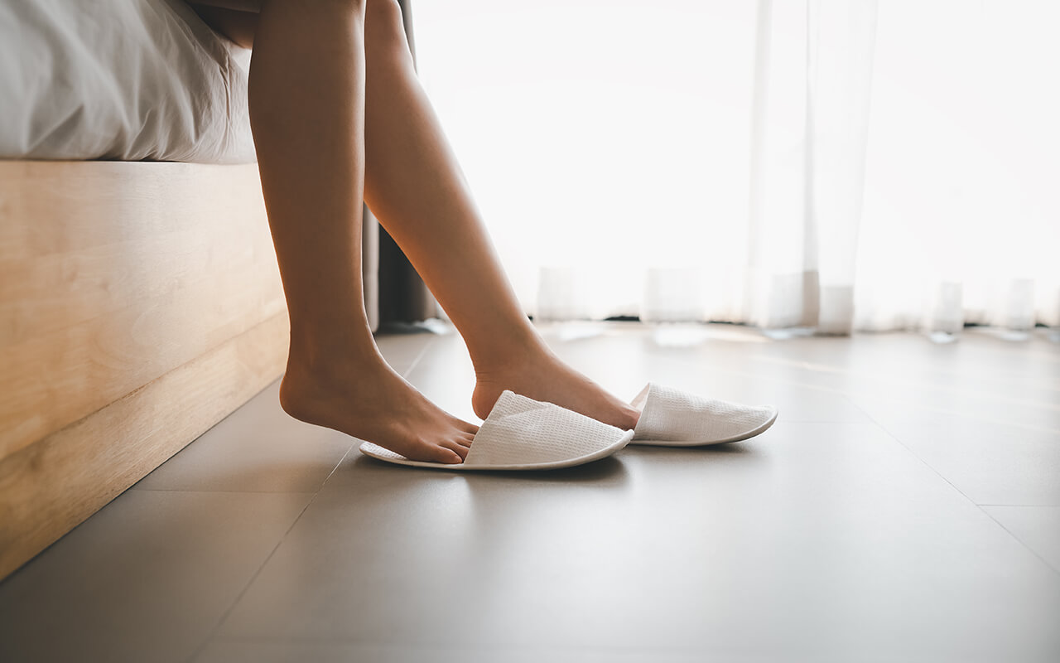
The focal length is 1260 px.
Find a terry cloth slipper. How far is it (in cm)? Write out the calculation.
Location: (526, 438)
Opposite edges: (360, 451), (632, 432)
Span in pixels = √((632 − 360)² + (451 − 432)²) = 273 px
Physical span ≈ 27.0 cm
Distance from the camera = focal length × physical span / span in pixels = 1260 × 27.0 / 273 = 124.6 cm
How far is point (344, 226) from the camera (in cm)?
120.3
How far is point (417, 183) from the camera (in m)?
1.325
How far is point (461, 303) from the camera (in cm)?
133.9
